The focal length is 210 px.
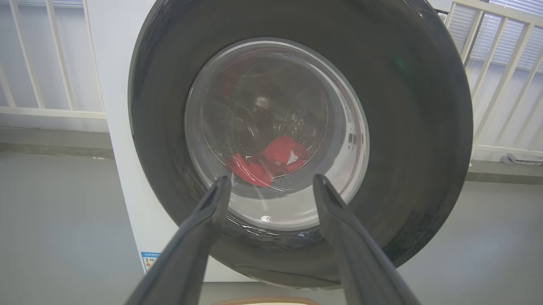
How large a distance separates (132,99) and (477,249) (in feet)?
3.863

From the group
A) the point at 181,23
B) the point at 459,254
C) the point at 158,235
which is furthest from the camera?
the point at 459,254

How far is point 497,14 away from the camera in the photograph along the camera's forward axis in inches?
36.64

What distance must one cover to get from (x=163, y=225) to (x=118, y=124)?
0.241 m

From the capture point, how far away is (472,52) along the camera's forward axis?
1.028 metres

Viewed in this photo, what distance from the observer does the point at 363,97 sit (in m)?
0.356

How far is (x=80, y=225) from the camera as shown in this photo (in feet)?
2.279

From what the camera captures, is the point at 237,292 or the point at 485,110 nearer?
the point at 237,292

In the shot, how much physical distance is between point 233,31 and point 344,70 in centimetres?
18.8

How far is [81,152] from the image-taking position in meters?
1.083

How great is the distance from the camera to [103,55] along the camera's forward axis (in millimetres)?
330

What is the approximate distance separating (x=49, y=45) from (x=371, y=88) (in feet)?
4.544

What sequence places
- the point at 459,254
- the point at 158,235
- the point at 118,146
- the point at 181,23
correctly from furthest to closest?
the point at 459,254
the point at 158,235
the point at 118,146
the point at 181,23

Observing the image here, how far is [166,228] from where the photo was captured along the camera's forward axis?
471mm

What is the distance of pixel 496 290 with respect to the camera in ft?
1.925

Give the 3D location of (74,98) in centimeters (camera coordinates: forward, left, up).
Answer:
(103.9, 101.7, 24.9)

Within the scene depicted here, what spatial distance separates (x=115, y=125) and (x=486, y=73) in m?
1.663

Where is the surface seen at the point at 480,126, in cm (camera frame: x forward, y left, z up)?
(120.9, -126.4, 12.7)

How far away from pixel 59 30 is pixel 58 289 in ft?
3.523

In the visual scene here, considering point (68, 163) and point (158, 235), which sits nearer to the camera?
point (158, 235)

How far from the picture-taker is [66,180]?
925 millimetres

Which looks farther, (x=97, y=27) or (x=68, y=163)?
(x=68, y=163)

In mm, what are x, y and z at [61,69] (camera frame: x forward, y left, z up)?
(951, 1010, 375)
